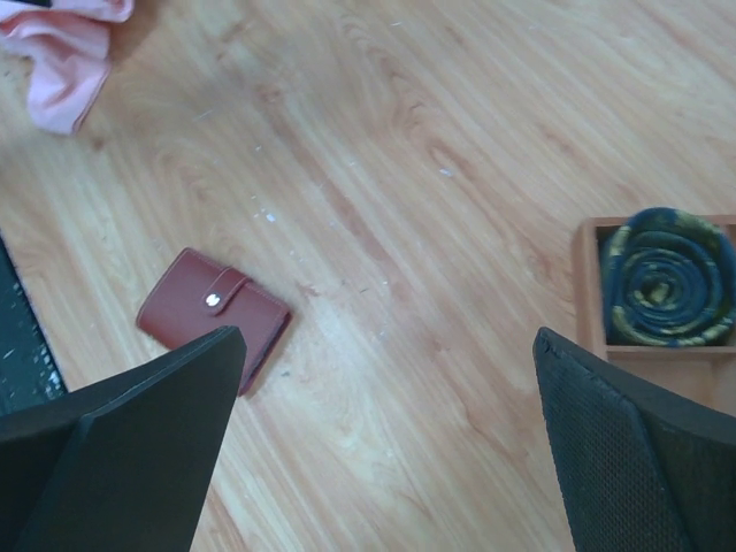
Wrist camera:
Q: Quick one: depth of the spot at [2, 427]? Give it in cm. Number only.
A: 8.0
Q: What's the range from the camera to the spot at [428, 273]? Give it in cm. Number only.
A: 38.5
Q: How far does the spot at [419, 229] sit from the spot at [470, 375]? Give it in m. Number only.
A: 0.122
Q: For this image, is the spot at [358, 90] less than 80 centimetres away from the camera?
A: Yes
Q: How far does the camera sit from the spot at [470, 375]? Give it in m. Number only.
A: 0.356
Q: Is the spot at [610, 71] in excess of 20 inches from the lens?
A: No
